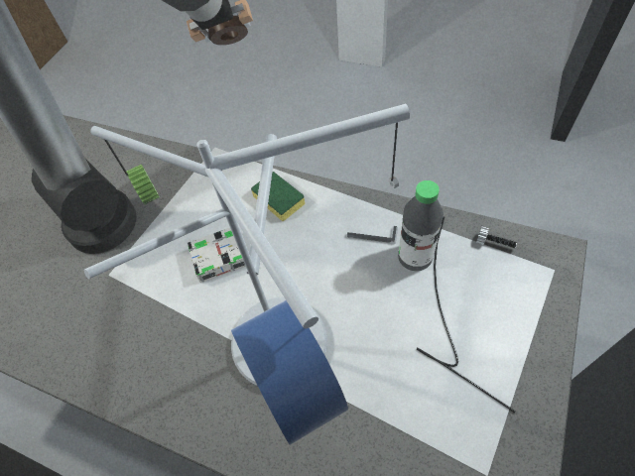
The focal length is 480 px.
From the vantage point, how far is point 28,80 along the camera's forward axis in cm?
60.3

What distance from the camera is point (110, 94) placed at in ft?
7.128

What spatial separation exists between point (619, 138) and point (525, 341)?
56.85 inches

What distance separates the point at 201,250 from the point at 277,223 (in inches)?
5.56

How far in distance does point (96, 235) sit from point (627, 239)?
5.098 feet

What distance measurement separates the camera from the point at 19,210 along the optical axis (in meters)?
0.915

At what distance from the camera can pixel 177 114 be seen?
81.11 inches

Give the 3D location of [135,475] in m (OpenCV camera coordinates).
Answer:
(-0.494, 0.644, 1.278)

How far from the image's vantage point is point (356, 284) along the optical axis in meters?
0.772

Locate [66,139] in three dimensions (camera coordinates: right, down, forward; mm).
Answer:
(-371, -146, 694)

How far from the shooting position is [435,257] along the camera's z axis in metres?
0.785

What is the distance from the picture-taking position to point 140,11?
8.320 feet

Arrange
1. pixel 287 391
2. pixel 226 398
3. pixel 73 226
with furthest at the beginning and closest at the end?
pixel 73 226 → pixel 226 398 → pixel 287 391

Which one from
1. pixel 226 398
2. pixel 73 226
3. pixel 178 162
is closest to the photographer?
pixel 178 162

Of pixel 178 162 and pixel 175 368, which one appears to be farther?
pixel 175 368

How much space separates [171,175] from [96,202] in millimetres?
191

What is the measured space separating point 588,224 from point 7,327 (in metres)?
1.637

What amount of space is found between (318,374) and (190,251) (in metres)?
0.531

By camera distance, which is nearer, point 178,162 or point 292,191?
point 178,162

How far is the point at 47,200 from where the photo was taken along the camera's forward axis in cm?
75.9

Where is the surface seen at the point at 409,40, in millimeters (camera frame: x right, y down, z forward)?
(416, -902, 2206)

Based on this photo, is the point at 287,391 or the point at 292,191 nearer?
the point at 287,391

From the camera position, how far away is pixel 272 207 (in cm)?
84.1
